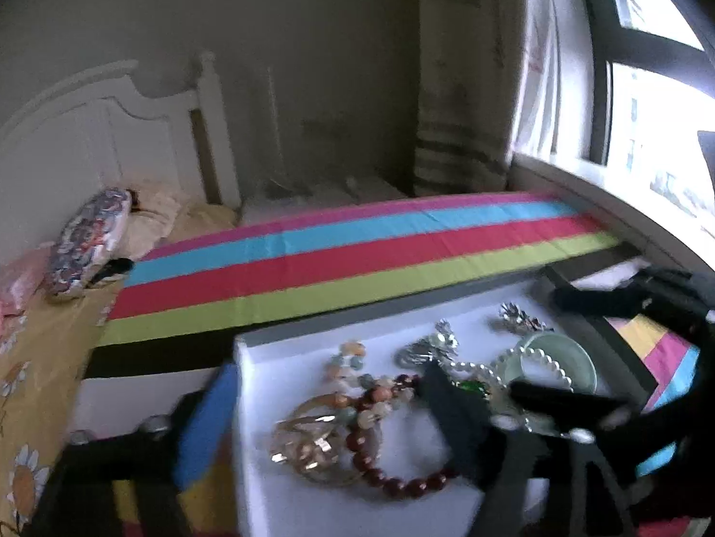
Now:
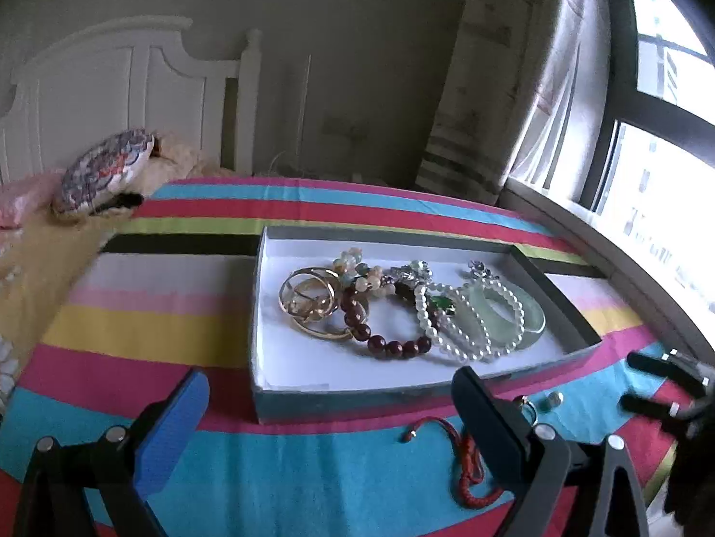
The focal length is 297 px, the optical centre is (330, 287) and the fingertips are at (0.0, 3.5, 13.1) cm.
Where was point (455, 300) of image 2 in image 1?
[489, 383]
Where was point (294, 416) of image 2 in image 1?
out of view
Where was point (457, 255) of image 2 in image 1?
[483, 299]
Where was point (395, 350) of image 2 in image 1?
[418, 490]
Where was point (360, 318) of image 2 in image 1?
[370, 461]
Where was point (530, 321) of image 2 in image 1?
[580, 381]
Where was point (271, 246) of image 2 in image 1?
[252, 354]
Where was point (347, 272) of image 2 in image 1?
[349, 383]
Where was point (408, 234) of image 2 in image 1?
[418, 291]
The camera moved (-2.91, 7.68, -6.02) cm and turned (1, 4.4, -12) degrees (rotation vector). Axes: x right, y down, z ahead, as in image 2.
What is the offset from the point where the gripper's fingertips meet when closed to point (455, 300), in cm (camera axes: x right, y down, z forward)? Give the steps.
Same point in image 1: (489, 383)
Lens distortion: too large to triangulate
Depth by eye: about 24.0 cm
Right of the camera: about 10.8 cm
Down from the camera: about 1.1 cm
From the fingertips = (right, down, depth) - fingertips = (10.8, 1.1, 24.0) - (0.0, 3.5, 13.1) = (10.8, -2.4, 10.9) cm
Between the fingers? no
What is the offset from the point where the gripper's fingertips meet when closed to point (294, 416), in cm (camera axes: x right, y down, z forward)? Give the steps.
Same point in image 1: out of view, so can't triangulate
Depth by eye: about 14.1 cm
Right of the camera: about -1.8 cm
Down from the camera: about 6.6 cm
From the fingertips = (right, down, depth) - fingertips = (-1.8, 6.6, 14.1) - (0.0, 3.5, 13.1) = (-1.8, 3.1, 1.0) cm
Between the fingers? no
